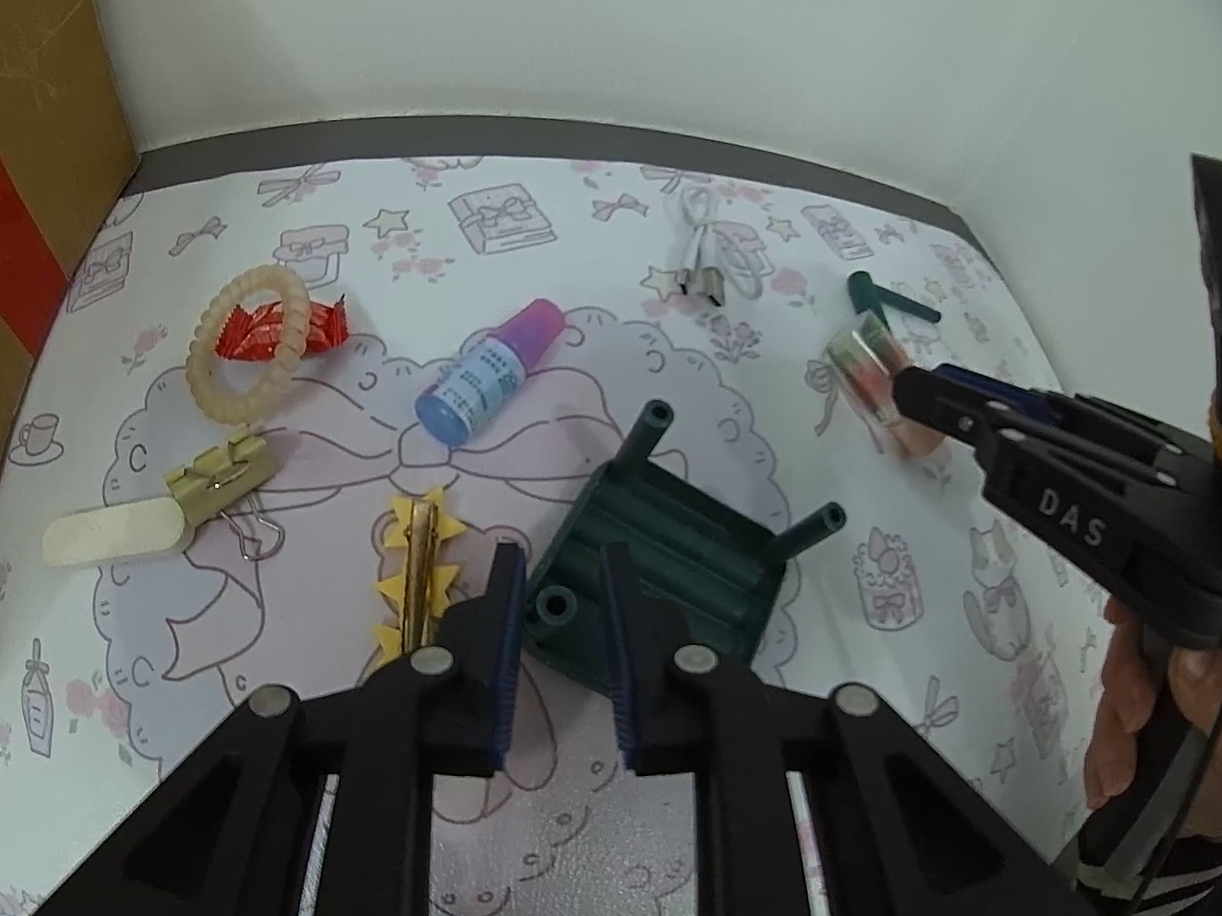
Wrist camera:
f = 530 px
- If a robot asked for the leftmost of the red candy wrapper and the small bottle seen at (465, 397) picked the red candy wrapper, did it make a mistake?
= no
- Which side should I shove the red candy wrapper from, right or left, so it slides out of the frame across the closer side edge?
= right
